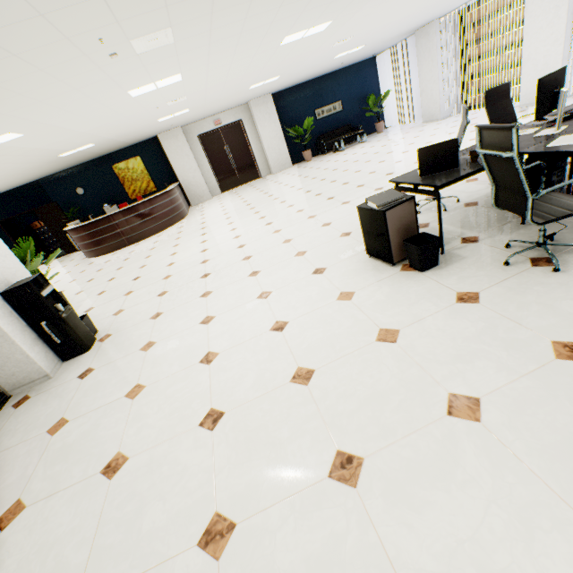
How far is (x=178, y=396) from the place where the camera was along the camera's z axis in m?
2.48

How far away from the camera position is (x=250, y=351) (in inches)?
106

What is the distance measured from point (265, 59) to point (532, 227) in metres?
6.26

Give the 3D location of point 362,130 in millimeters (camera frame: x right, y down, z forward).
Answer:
(3468, -7161, 13133)

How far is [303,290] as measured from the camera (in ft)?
10.9

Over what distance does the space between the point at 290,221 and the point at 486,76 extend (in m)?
80.9

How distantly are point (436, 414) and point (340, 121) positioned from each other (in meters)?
14.7

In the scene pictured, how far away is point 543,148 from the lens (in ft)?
8.46

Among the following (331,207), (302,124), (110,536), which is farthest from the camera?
(302,124)

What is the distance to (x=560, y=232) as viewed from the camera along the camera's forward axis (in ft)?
8.87

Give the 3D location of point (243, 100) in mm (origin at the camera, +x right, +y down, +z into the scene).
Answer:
(-1663, -7265, 11203)

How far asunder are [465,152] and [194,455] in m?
4.01

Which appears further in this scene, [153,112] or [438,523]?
[153,112]

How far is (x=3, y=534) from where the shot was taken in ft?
6.21

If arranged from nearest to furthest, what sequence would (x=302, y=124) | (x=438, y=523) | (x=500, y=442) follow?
(x=438, y=523) < (x=500, y=442) < (x=302, y=124)

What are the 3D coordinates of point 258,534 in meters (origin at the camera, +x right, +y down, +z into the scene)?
(-0.14, 1.24, 1.43)

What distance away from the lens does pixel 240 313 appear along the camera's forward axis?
3340 mm

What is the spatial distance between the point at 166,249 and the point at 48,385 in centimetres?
454

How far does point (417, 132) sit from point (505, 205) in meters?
9.47

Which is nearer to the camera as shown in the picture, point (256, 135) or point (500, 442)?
point (500, 442)

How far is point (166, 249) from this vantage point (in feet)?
24.1

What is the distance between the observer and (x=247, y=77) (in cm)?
737

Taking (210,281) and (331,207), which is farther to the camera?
(331,207)
